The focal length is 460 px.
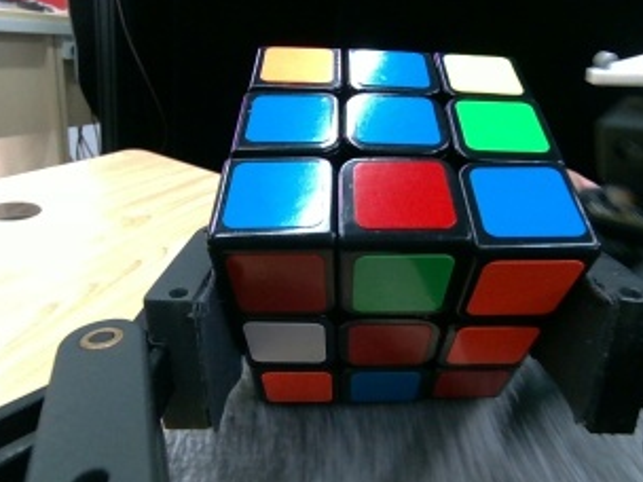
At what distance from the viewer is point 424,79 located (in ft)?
0.316

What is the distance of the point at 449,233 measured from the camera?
0.241 feet

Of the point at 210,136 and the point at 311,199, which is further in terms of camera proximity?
the point at 210,136

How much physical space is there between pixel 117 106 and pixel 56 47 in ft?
1.427

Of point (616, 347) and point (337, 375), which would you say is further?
point (337, 375)

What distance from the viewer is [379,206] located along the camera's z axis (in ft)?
0.250

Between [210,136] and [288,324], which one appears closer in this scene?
[288,324]

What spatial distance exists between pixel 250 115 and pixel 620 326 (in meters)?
0.074

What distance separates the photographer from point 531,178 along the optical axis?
80 millimetres

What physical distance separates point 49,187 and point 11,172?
156.6 centimetres

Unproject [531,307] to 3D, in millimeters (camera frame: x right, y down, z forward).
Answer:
(39, 12, 84)

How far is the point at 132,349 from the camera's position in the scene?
0.225ft

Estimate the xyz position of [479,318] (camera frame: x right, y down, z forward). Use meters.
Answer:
(0.030, 0.015, 0.087)

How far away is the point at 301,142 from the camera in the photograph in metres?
0.085

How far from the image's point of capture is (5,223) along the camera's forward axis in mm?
437

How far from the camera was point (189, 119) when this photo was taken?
143.4cm

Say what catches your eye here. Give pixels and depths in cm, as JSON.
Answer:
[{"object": "scrambled puzzle cube", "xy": [394, 244], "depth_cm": 7.3}]

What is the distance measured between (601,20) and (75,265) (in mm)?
1017
